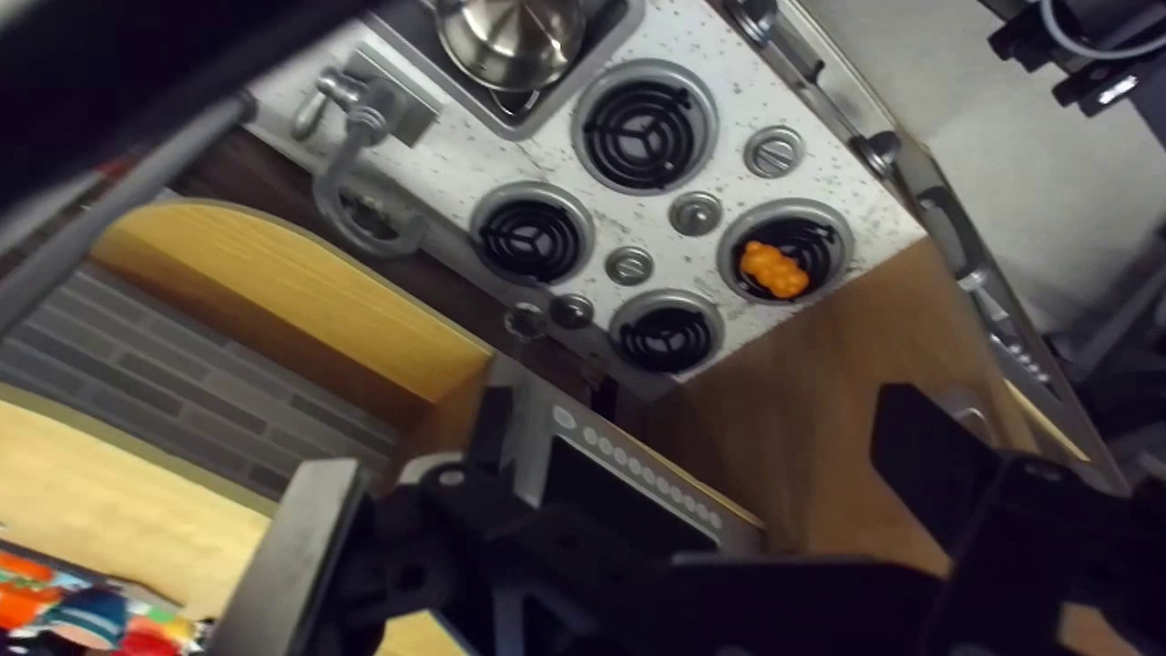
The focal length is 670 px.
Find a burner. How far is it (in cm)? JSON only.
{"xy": [645, 115], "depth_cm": 61.2}
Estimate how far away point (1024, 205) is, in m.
1.28
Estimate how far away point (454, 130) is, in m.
0.65
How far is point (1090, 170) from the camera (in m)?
1.22
